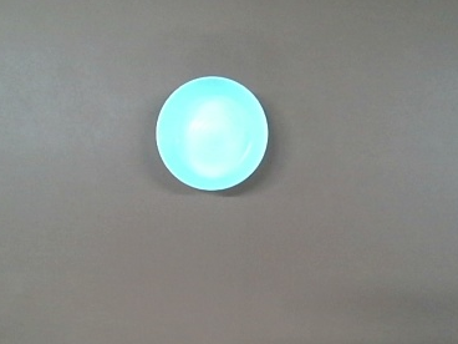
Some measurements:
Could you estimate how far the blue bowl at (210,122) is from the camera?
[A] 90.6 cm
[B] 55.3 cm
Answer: [B]
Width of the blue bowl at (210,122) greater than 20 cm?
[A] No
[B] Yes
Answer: [A]
